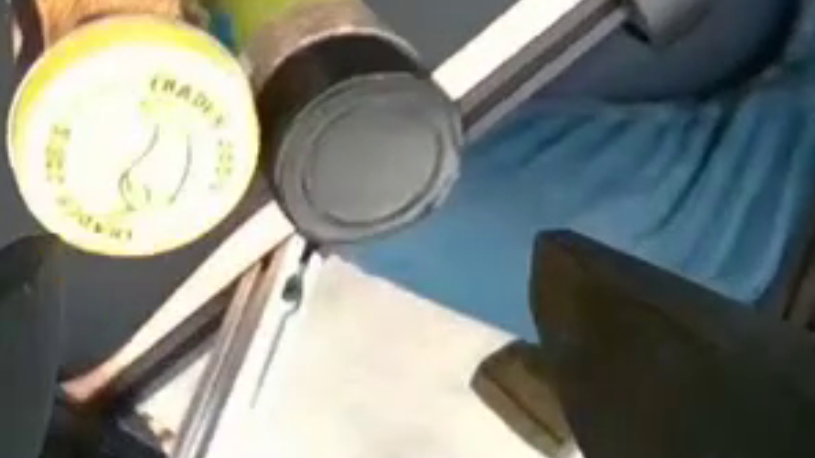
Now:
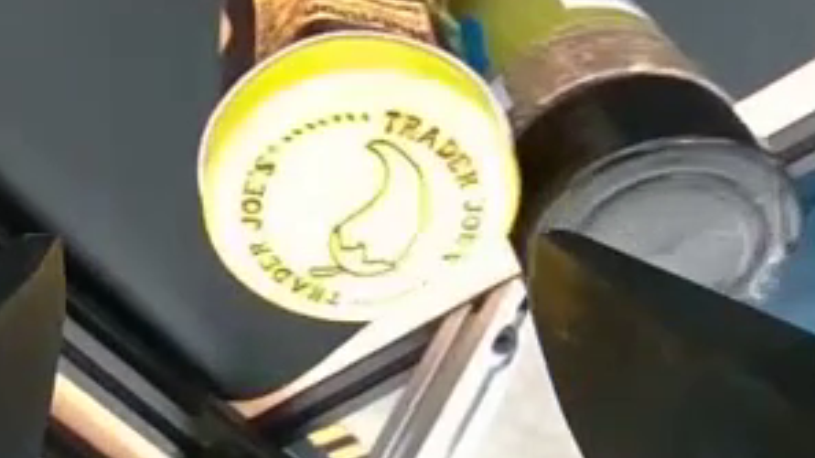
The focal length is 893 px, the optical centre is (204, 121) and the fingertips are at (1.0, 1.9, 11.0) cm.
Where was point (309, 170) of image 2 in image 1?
[96, 130]
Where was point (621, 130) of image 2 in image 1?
[328, 75]
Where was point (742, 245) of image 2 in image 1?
[426, 159]
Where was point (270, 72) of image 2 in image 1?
[57, 55]
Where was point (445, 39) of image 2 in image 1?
[196, 22]
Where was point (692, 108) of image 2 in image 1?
[381, 53]
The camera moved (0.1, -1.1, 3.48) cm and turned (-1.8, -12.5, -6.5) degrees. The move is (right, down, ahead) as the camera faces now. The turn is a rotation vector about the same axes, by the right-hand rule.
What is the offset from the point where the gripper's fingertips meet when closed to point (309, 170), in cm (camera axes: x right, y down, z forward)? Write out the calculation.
Match in image 1: (96, 130)
Lens distortion: small
Without the rotation = (96, 130) rotated by (1.8, 12.5, 6.5) degrees = (292, 101)
Shift in y = 101 - 170 = -69 px
Pixels from centre = 101 - 121 = -20 px
Depth = (focal length * move down - pixels from centre * move ahead) / shift = (893 * (-1.1) - (-20) * 3.48) / (-69) = (-982.3 - (-69.6)) / (-69) = -912.7 / (-69) = 13.2 cm
Right of the camera = (x - centre x) * depth / focal length = (309 - 204) * 13.2 / 893 = 1.6 cm
Down from the camera = (y - centre y) * depth / focal length = (170 - 121) * 13.2 / 893 = 0.7 cm
From the fingertips = (right, down, depth) - fingertips = (1.6, 0.7, 13.2) - (1.0, 1.9, 11.0) = (0.6, -1.2, 2.2) cm
Between the fingers? no
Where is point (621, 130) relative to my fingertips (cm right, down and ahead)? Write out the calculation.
Match in image 1: (328, 75)
Lens distortion: small
Without the rotation = (328, 75) rotated by (1.8, 12.5, 6.5) degrees = (543, 70)
Shift in x = 543 - 621 = -78 px
Pixels from centre = 543 - 204 = 339 px
Depth = (focal length * move right - pixels from centre * move ahead) / shift = (893 * 0.1 - 339 * 3.48) / (-78) = (89.3 - 1179.72) / (-78) = -1090.42 / (-78) = 14.0 cm
Right of the camera = (x - centre x) * depth / focal length = (621 - 204) * 14.0 / 893 = 6.5 cm
Down from the camera = (y - centre y) * depth / focal length = (130 - 121) * 14.0 / 893 = 0.1 cm
From the fingertips = (right, down, depth) - fingertips = (6.5, 0.1, 14.0) - (1.0, 1.9, 11.0) = (5.5, -1.8, 3.0) cm
Between the fingers? no
